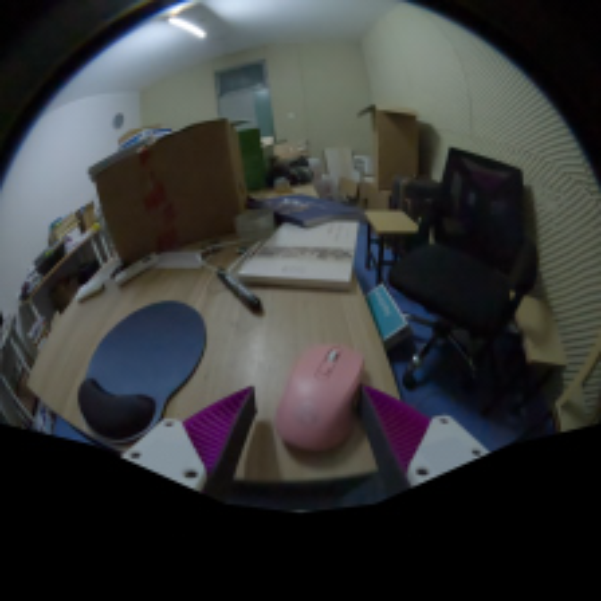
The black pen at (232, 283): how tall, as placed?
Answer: 1.6 cm.
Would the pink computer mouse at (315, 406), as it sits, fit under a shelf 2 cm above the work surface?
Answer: Nope.
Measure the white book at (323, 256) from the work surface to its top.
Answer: 1.8 cm.
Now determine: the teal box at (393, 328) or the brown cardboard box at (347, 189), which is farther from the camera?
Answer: The brown cardboard box.
